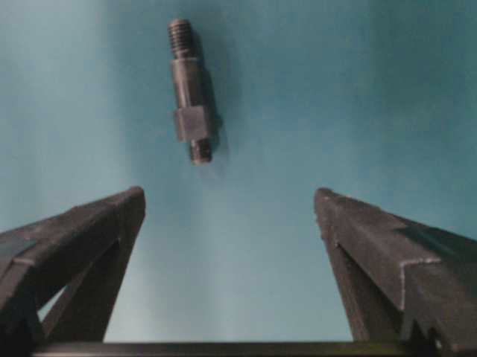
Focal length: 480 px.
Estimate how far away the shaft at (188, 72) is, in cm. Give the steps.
True span ~ 6.6 cm
Opposite edges: (183, 19), (197, 164)
Apparent span = sqrt((197 - 183)**2 + (164 - 19)**2) = 146 px
Depth = focal length * true span / apparent span = 480 * 6.6 / 146 = 21.7 cm
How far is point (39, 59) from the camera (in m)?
0.23
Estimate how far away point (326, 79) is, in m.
0.23
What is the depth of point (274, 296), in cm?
25.3
